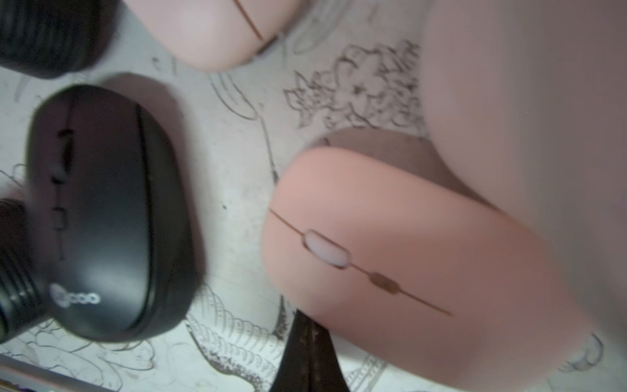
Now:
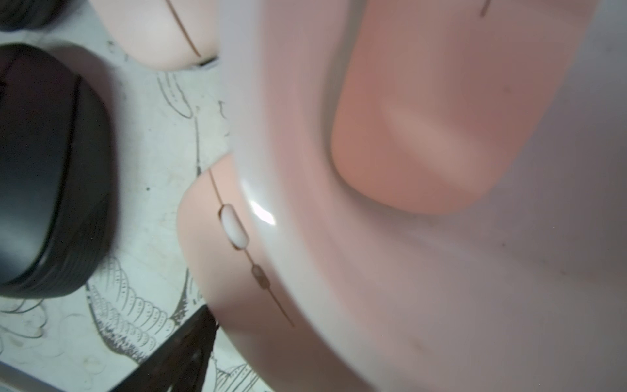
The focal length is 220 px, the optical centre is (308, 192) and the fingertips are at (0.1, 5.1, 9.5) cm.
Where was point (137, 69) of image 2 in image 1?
[188, 80]
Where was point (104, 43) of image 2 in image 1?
[149, 62]
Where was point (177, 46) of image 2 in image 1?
[235, 35]
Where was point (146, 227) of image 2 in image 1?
[230, 247]
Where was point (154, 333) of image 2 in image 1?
[258, 350]
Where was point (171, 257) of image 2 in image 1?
[262, 272]
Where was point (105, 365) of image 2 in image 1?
[217, 386]
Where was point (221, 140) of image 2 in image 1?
[294, 135]
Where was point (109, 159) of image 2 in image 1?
[181, 185]
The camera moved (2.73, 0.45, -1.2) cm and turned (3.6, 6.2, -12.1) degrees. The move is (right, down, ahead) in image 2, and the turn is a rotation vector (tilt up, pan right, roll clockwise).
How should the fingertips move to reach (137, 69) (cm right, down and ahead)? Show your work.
Match in image 1: (188, 80)
Lens distortion: small
Corrected for the turn = (188, 80) rotated by (-3.6, -6.2, 12.1) degrees = (186, 65)
Disparity in x = 186 - 137 = 49 px
Pixels from centre = 186 - 308 = -122 px
Depth = (focal length * move right - pixels from centre * move ahead) / disparity = (220 * 2.73 - (-122) * (-1.2)) / 49 = (600.6 - 146.4) / 49 = 454.2 / 49 = 9.3 cm
Right of the camera: about -7.2 cm
Down from the camera: about -4.9 cm
From the fingertips = (right, down, depth) - fingertips = (-7.2, -4.9, 9.3) - (0.1, 5.1, 9.5) = (-7.3, -10.0, -0.2) cm
If I closed now, would that point be between the fingertips? no
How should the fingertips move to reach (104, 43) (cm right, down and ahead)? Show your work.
Match in image 1: (149, 62)
Lens distortion: small
Corrected for the turn = (149, 62) rotated by (-3.6, -6.2, 12.1) degrees = (149, 37)
Disparity in x = 149 - 104 = 45 px
Pixels from centre = 149 - 308 = -159 px
Depth = (focal length * move right - pixels from centre * move ahead) / disparity = (220 * 2.73 - (-159) * (-1.2)) / 45 = (600.6 - 190.8) / 45 = 409.8 / 45 = 9.1 cm
Right of the camera: about -8.4 cm
Down from the camera: about -5.8 cm
From the fingertips = (right, down, depth) - fingertips = (-8.4, -5.8, 9.1) - (0.1, 5.1, 9.5) = (-8.5, -10.9, -0.4) cm
If I closed now, would that point be between the fingertips? no
